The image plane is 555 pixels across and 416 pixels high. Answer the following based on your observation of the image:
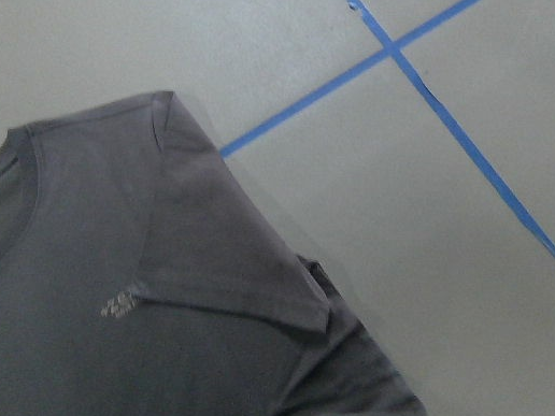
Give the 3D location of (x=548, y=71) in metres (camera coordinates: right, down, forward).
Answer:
(0.238, -0.120, 0.432)

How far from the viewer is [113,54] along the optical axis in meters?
0.50

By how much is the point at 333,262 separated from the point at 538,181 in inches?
7.16

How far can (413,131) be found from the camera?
43.6 centimetres

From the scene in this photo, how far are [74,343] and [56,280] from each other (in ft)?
0.20

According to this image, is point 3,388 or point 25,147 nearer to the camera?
point 3,388

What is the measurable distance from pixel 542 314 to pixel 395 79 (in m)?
0.23

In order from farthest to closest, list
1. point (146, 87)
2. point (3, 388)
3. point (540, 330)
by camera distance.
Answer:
point (146, 87)
point (3, 388)
point (540, 330)

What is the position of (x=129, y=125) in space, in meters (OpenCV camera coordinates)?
(-0.143, -0.080, 0.478)

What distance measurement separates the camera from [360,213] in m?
0.42

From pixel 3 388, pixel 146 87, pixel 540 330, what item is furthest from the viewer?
pixel 146 87

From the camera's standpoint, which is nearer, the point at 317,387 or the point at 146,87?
the point at 317,387

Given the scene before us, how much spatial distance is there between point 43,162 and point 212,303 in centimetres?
22.1

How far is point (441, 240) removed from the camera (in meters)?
0.41

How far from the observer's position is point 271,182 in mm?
444

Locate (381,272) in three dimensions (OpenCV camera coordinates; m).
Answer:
(0.085, 0.053, 0.411)

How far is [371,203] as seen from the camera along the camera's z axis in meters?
0.43

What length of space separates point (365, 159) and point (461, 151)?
0.270 feet

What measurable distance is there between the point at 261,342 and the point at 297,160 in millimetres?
159

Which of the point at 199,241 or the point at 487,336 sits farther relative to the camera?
the point at 199,241

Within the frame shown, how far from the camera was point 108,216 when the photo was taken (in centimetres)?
45.8

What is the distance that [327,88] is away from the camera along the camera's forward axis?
1.505 ft

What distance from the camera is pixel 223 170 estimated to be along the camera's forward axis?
452 millimetres
